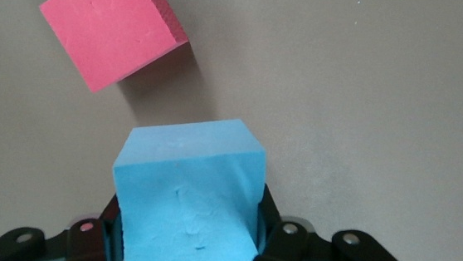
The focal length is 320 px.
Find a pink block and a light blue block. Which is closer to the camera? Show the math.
Pink block: at (114, 22), depth: about 18.8 cm
Light blue block: at (189, 179), depth: about 12.9 cm
Comparison: 12.9 < 18.8
Closer to the camera: light blue block
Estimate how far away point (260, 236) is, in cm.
13.2
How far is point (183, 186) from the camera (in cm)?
12.9
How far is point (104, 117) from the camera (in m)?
0.26
